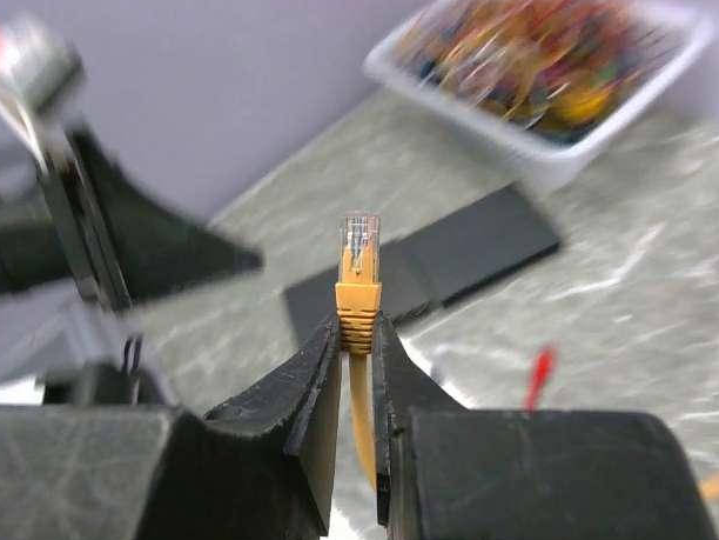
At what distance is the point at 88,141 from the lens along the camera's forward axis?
0.770 ft

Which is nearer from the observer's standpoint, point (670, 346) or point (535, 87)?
point (670, 346)

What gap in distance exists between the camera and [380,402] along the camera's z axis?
0.082 metres

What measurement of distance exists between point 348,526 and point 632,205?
46.1cm

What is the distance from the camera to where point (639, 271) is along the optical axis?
0.478 metres

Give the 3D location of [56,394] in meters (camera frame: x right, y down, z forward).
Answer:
(-0.269, 0.111, 0.415)

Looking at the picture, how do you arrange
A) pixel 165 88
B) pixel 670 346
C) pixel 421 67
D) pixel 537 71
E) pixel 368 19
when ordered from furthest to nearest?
pixel 368 19
pixel 421 67
pixel 165 88
pixel 537 71
pixel 670 346

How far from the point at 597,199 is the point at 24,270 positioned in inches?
21.74

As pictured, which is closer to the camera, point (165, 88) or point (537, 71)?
point (537, 71)

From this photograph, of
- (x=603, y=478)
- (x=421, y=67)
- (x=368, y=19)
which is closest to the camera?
(x=603, y=478)

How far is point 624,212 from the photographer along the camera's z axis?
0.520 m

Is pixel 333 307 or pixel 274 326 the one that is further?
pixel 274 326

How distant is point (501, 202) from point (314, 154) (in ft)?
1.031

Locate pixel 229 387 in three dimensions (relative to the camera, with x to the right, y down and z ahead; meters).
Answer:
(-0.151, 0.137, 0.542)

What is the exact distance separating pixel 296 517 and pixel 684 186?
60.2cm

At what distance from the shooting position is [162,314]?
0.633 m

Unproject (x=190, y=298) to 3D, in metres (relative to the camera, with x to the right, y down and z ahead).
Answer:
(-0.228, 0.038, 0.633)

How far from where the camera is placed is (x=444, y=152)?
2.128 ft

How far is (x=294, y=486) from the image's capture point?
0.069m

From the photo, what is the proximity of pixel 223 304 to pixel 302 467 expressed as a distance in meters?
0.564

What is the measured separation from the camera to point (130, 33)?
21.60 inches

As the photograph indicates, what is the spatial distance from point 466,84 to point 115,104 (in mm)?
434

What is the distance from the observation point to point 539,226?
512 mm
